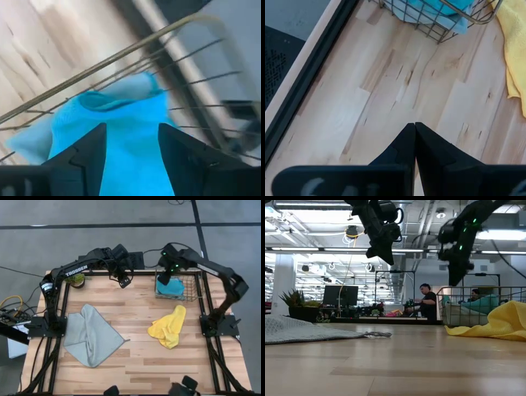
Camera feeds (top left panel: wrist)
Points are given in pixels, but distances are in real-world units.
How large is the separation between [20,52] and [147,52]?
176 millimetres

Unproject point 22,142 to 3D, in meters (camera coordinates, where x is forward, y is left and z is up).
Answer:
(0.157, 0.101, -0.042)

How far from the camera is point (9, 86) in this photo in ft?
0.75

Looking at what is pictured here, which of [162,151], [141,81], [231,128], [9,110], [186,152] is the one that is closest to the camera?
[186,152]

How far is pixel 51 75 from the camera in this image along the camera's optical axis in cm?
23.6

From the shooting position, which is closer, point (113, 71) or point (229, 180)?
point (229, 180)

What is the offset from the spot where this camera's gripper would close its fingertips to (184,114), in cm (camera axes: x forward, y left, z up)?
(15.0, -7.5, -0.5)

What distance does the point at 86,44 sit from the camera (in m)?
0.24

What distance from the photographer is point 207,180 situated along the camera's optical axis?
6.1 cm

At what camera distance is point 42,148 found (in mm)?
164

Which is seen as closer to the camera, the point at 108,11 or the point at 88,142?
the point at 88,142

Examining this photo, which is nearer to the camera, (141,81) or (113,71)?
(141,81)

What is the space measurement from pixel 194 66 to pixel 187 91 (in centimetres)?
3.8

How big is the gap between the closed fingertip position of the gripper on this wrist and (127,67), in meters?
0.15

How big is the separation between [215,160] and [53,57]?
9.22 inches

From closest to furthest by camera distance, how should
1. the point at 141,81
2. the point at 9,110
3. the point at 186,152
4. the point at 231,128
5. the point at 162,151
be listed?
the point at 186,152, the point at 162,151, the point at 141,81, the point at 9,110, the point at 231,128

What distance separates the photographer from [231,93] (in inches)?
10.53

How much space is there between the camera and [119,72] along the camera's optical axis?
0.25 metres

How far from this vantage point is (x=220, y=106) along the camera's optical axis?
0.841ft

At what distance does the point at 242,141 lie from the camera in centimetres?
24.8

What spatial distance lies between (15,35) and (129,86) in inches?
7.09

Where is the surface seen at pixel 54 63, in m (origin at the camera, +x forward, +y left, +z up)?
(0.236, 0.106, 0.048)

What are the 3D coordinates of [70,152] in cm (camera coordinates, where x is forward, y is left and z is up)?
(6.6, 2.3, -2.1)

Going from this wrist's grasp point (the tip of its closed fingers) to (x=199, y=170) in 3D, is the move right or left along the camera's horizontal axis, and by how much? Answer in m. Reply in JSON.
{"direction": "right", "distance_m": 0.023}

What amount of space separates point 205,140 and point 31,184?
265mm

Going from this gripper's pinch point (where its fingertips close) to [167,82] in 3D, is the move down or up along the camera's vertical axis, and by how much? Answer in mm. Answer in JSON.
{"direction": "up", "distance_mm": 40}

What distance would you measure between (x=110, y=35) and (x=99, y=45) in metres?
0.02
